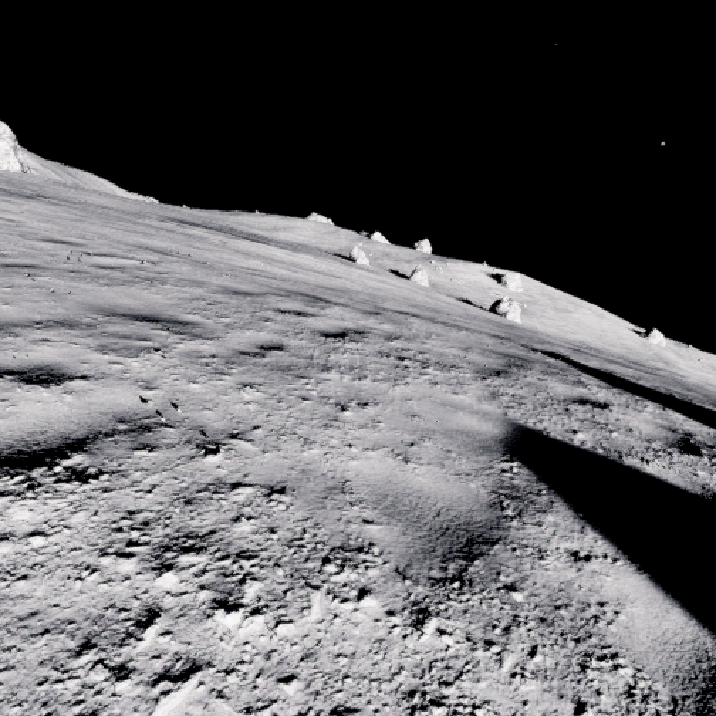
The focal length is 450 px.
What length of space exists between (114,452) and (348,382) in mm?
2371

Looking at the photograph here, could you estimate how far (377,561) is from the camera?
219 cm

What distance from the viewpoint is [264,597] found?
1.86 meters

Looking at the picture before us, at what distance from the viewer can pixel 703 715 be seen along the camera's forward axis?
73.9 inches

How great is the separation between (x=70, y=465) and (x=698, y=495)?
4.53 m

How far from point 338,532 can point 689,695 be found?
1485mm

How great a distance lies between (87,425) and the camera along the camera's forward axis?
8.63ft

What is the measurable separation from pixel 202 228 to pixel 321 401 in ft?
59.7

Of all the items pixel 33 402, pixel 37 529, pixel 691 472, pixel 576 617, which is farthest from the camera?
pixel 691 472

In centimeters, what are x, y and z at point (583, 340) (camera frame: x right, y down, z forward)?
(2569, -225, 5399)

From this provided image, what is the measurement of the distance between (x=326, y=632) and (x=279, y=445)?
1336 millimetres

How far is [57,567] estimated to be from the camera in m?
1.75

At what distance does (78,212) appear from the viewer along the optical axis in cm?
1346

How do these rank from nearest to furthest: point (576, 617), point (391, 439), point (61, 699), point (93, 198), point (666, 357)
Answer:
point (61, 699) → point (576, 617) → point (391, 439) → point (93, 198) → point (666, 357)

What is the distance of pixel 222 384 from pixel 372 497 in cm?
167

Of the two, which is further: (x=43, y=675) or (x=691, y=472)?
(x=691, y=472)

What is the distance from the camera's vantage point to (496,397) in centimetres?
517

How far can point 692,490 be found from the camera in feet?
13.1

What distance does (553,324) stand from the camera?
2297 inches

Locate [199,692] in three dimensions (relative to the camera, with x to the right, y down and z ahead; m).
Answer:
(-0.50, 1.05, 1.49)

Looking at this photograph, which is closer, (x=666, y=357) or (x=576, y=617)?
(x=576, y=617)

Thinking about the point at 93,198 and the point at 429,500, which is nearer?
the point at 429,500

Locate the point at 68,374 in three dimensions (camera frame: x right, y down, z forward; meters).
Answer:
(-2.10, 0.11, 3.19)
